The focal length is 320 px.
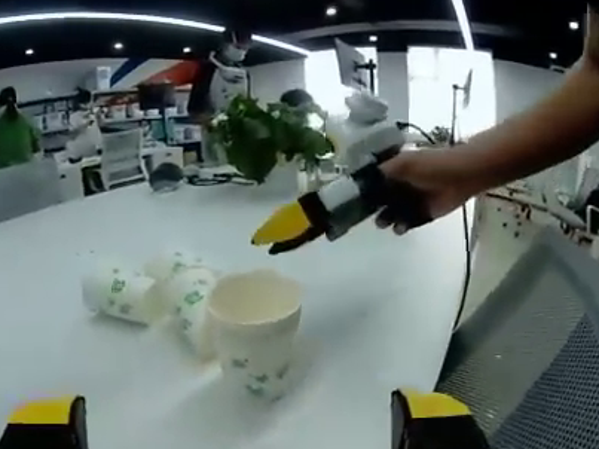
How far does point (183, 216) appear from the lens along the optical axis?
74.4cm

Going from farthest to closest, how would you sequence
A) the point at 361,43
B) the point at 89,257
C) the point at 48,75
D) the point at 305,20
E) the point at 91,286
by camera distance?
the point at 361,43
the point at 305,20
the point at 48,75
the point at 89,257
the point at 91,286

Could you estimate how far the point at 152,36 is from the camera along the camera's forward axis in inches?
172.86

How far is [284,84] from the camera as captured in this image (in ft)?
20.254

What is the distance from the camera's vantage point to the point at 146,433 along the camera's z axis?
0.624ft

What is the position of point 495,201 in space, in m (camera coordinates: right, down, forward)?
(3.407, -0.455, 4.654)

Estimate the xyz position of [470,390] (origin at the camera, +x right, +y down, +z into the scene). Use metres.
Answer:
(0.186, 0.161, 0.258)

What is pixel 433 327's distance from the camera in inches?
13.85

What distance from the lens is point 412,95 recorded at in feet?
16.876

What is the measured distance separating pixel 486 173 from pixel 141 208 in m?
0.840

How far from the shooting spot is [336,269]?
496mm

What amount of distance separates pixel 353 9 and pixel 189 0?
2.482m

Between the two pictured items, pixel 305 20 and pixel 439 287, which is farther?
pixel 305 20

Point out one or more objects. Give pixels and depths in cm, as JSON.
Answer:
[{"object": "upright paper cup", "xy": [256, 332], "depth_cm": 20.1}, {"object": "white table", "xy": [379, 326], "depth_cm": 35.7}]

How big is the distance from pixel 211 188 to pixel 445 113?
200.08 inches

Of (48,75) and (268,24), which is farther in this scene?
(268,24)

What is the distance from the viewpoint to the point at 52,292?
1.213 feet

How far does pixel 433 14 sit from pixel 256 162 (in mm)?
4867
